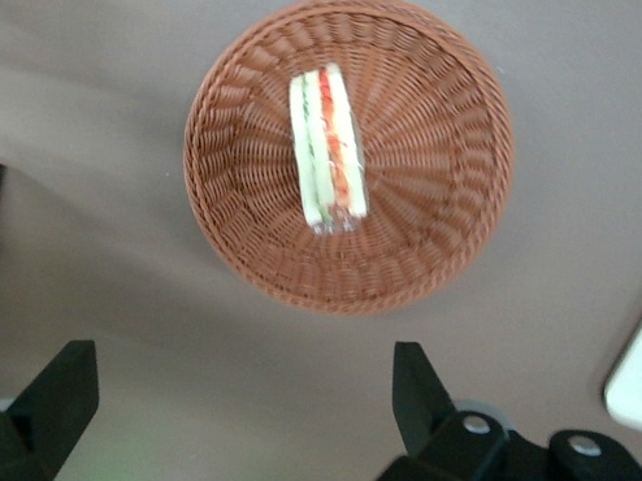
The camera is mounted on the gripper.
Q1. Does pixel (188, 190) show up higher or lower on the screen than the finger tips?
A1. higher

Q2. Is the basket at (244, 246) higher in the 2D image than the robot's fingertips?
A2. yes

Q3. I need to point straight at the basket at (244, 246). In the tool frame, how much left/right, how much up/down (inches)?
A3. left: 1.1 in, then down: 2.4 in

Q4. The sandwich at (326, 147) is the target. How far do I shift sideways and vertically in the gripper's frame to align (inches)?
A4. right: 1.8 in, then up: 1.7 in

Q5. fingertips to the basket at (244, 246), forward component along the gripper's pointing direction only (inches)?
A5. roughly 13.0 in

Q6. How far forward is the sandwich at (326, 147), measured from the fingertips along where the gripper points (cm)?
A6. roughly 25.5 cm

